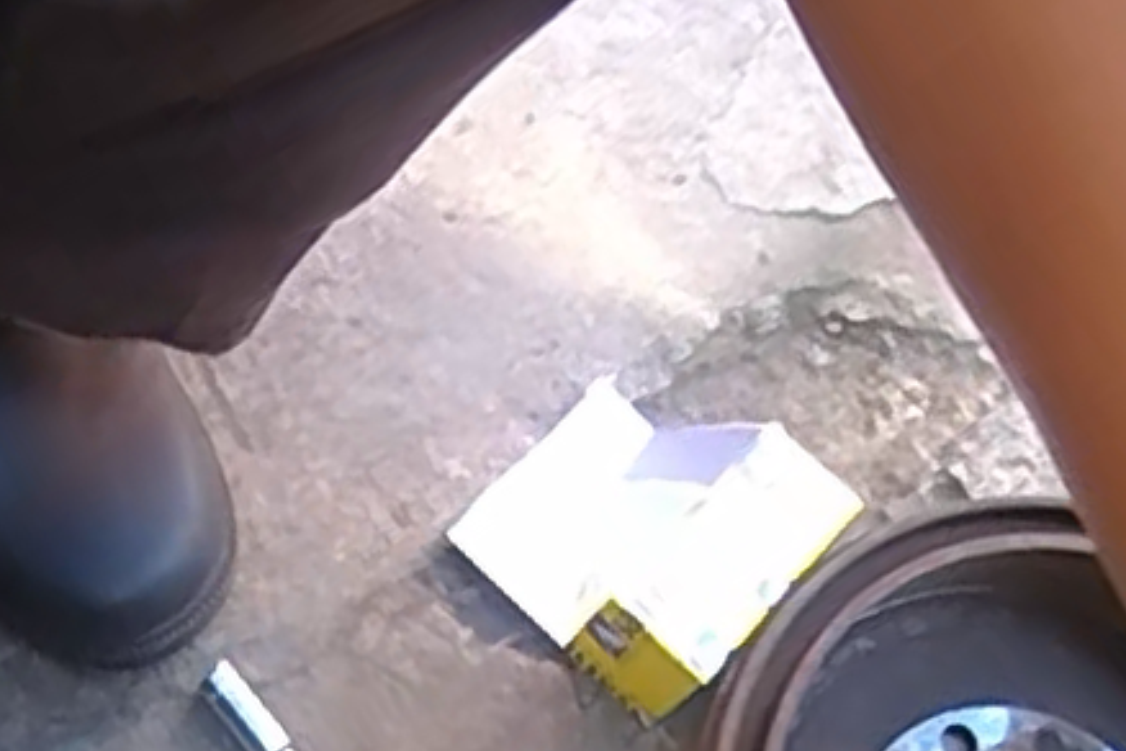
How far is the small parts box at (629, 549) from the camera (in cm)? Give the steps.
Edge pixels: (777, 422), (563, 648)
Real size ≈ 12.2 cm
Size in the image = √((777 − 563)² + (648 − 422)²) = 311 px
Focal length ≈ 1500 px
Distance = focal length × real size ÷ size in the image = 1500 × 12.2 ÷ 311 = 58.8 cm
